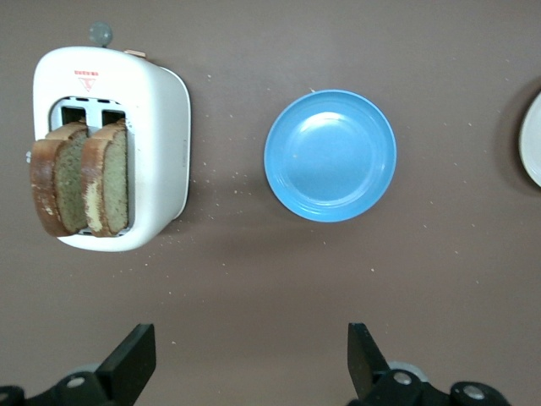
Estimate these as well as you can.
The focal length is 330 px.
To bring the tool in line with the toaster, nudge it left.
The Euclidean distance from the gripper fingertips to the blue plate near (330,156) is 385 mm.
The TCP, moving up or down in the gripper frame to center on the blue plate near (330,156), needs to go 110 mm up.
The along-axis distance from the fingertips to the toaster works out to 208 mm.
